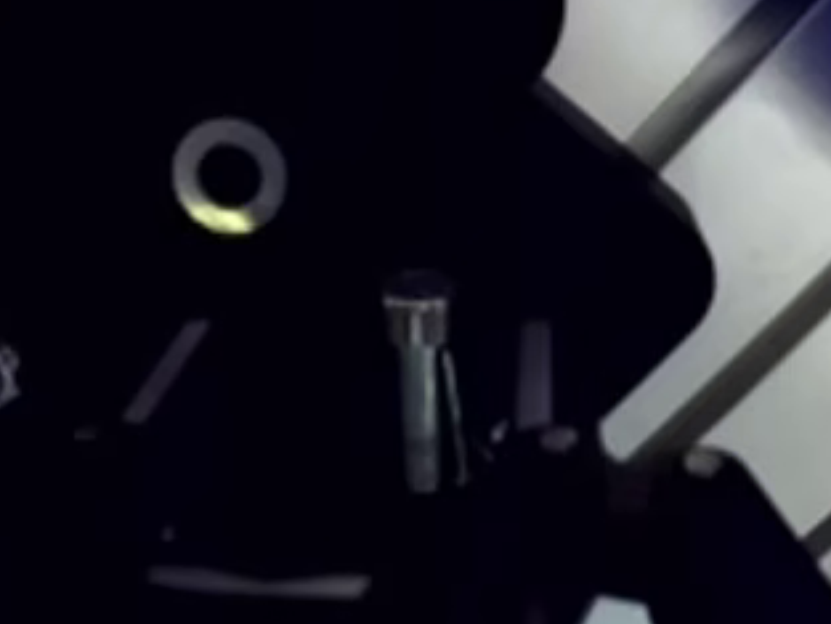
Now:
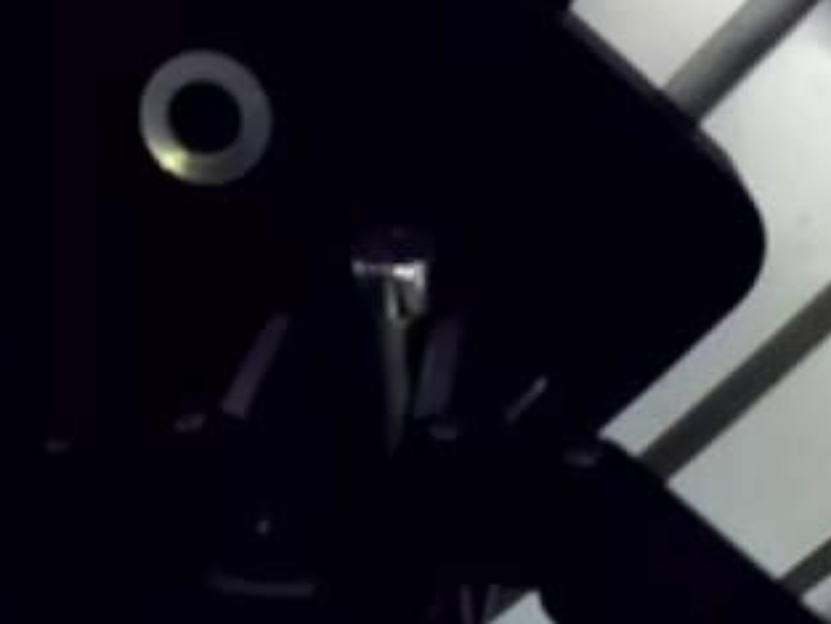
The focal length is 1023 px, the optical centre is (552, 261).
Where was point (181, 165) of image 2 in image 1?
[210, 217]
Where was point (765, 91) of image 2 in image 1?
[717, 143]
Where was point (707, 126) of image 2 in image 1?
[666, 175]
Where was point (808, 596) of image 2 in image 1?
hidden
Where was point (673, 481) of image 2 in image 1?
hidden
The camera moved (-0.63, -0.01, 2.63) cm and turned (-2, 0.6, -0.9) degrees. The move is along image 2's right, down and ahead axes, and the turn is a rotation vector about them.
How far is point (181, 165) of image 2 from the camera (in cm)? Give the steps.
In image 1: (210, 217)
Lens distortion: too large to triangulate
Estimated depth ~ 16.6 cm
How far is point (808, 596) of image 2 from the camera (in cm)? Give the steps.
In image 1: hidden, so can't triangulate
Estimated depth ~ 22.3 cm
